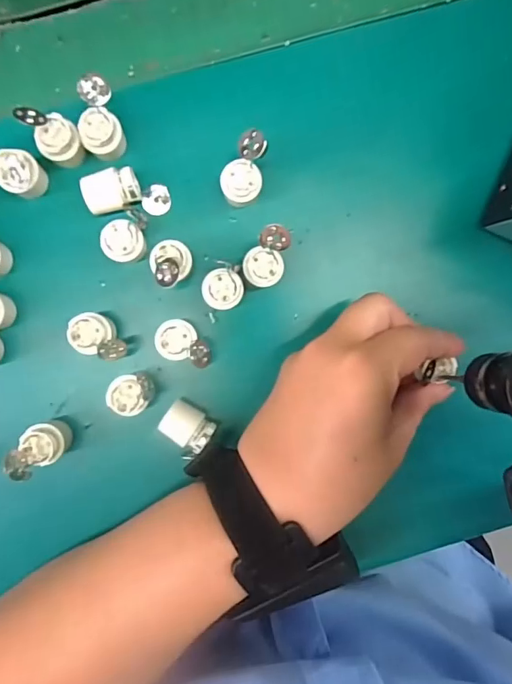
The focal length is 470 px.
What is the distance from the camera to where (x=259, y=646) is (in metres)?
0.28

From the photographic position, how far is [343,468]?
204 millimetres

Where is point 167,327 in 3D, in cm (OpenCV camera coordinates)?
(-4.6, -0.7, 24.5)

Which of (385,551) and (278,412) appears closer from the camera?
(278,412)

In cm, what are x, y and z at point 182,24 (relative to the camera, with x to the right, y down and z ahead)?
(-4.1, -17.8, 26.5)

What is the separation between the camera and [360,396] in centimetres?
20.4

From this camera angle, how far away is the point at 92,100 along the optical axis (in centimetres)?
23.4

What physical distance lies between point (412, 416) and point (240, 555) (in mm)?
106

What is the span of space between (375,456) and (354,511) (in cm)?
2.7

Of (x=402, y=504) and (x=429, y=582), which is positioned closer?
(x=402, y=504)

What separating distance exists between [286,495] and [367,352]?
7.1cm

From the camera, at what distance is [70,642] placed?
0.651ft

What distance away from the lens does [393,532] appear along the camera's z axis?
0.27 meters

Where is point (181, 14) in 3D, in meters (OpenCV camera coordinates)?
(-0.042, -0.182, 0.264)

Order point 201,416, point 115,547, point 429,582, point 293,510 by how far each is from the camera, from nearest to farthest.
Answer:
point 293,510, point 115,547, point 201,416, point 429,582

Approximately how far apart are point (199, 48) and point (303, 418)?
213 millimetres

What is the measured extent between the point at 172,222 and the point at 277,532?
17.2cm

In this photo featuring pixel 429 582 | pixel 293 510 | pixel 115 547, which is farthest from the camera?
pixel 429 582

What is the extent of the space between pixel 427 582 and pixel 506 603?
0.06 m

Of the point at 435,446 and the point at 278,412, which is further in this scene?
the point at 435,446

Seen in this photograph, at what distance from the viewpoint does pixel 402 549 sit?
0.880 feet

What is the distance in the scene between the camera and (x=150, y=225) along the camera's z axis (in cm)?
26.4

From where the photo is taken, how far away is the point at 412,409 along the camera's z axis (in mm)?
238
